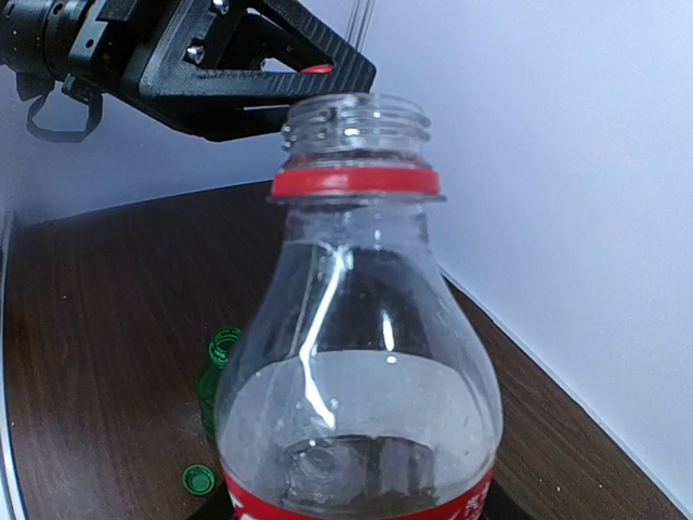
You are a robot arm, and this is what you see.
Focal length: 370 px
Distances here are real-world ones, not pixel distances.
distance between the point at column 138, row 308 and the point at column 47, row 224 = 290 mm
camera depth of the point at column 211, row 26 = 106 mm
the point at column 138, row 308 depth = 433 mm
est. distance the point at column 433, row 77 to the point at column 93, row 343 = 687 mm
the point at column 93, row 343 depth from viewpoint = 370 mm
the point at column 207, row 373 range from camera = 272 mm
Euclidean distance the point at column 162, row 76 to the point at column 211, row 26 = 26 mm
